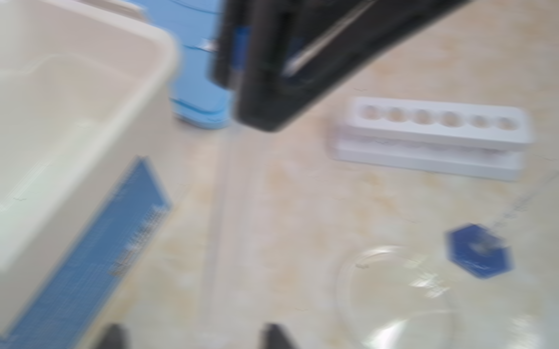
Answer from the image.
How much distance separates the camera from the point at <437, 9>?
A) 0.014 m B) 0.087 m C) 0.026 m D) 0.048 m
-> B
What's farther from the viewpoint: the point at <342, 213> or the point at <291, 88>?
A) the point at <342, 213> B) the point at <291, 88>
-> A
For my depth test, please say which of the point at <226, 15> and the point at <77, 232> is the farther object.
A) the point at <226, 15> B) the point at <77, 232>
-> B
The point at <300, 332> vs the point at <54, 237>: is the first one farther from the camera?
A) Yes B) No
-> A
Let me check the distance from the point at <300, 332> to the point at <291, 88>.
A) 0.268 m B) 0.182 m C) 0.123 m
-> A
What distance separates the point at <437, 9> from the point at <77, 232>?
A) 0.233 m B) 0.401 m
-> A
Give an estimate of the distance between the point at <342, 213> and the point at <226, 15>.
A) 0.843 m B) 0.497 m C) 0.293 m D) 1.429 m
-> C
